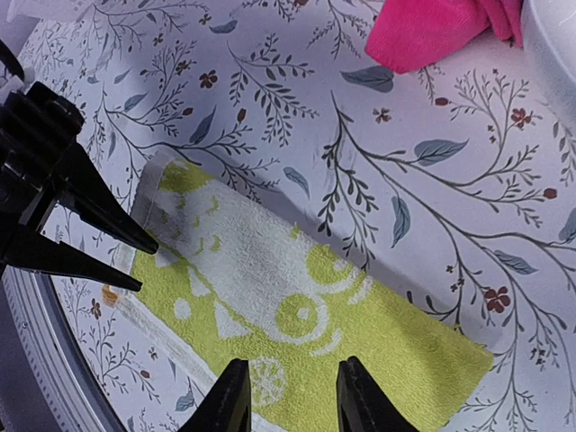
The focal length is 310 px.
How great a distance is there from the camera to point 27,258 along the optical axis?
0.11 metres

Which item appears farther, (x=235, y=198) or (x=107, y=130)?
(x=107, y=130)

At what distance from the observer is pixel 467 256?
0.482 ft

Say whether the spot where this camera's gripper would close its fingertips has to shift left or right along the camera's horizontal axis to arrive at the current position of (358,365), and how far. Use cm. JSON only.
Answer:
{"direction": "right", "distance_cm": 1.9}

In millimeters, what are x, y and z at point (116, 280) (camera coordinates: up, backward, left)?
(-36, -147, 94)

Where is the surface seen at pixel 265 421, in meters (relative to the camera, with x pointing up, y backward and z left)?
(-0.127, -0.159, 0.015)

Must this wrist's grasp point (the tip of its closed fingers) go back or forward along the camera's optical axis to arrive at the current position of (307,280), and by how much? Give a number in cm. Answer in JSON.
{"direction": "forward", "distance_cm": 7.0}

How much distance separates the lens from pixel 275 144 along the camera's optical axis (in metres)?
0.19

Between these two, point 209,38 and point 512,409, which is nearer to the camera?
point 512,409

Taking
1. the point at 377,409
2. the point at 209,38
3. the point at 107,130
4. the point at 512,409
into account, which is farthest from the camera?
the point at 107,130

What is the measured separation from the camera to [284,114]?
190 millimetres

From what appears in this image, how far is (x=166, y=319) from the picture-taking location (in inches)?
7.61

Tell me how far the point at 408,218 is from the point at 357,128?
0.06 metres

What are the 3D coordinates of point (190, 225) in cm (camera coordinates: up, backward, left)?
(-0.7, -18.4, 6.2)

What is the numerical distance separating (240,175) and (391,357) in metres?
0.14

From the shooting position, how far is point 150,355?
21.3cm

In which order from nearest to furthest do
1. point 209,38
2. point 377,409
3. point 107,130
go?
point 377,409 → point 209,38 → point 107,130

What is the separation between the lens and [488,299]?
140 mm

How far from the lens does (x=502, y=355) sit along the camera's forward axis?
133 millimetres

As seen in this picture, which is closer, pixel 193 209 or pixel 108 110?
pixel 193 209

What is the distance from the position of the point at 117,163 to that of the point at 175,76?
92mm

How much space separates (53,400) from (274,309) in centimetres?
37.4

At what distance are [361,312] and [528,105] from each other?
158 millimetres

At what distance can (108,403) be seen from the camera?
0.24 m

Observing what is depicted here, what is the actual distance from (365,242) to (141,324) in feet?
0.56

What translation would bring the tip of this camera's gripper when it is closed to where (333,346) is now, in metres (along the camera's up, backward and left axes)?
(-0.020, -0.063, -0.023)

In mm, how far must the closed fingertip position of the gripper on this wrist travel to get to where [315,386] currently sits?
82
